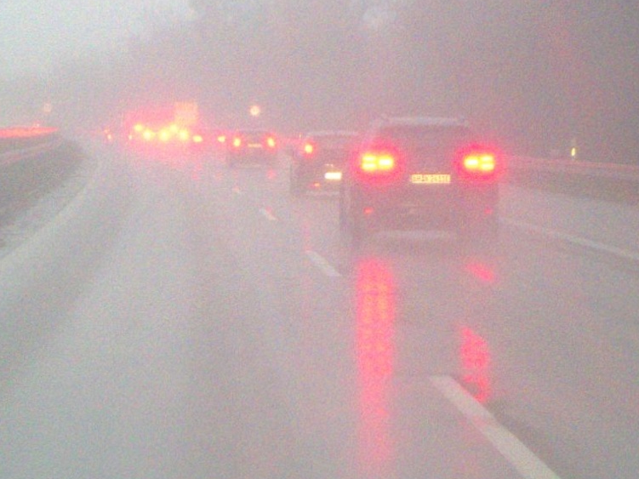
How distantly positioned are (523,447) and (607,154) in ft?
186

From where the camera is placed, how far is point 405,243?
35259mm

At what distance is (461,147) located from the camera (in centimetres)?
3516

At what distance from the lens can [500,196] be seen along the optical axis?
3508 cm

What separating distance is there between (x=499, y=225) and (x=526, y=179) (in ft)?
2.08

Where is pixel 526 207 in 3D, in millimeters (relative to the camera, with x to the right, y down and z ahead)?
(2505, -388, 35430)

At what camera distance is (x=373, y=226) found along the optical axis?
115 feet

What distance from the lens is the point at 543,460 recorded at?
1345cm

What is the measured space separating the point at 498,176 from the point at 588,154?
3561cm

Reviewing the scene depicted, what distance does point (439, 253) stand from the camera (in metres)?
35.2

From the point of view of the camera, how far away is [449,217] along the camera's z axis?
3520 centimetres

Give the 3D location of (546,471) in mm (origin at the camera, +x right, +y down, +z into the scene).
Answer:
(1024, 1041, 13202)

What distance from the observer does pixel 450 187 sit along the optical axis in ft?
115

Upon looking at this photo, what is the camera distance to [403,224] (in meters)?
35.4

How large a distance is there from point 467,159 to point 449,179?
325 millimetres

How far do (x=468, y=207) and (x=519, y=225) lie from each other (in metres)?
0.67

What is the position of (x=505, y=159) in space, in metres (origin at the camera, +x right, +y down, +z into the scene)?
(2.25, -0.96, 35.12)

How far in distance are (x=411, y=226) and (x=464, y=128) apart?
4.39 feet
